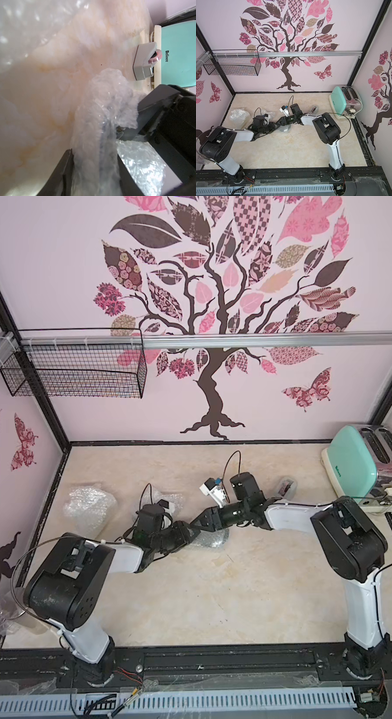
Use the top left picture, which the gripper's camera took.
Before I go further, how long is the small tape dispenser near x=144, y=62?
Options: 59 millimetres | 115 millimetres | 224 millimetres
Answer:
115 millimetres
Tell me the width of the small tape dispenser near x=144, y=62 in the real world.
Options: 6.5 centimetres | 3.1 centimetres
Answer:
6.5 centimetres
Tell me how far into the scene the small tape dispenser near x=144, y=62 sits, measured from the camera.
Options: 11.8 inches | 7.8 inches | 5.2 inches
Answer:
11.8 inches
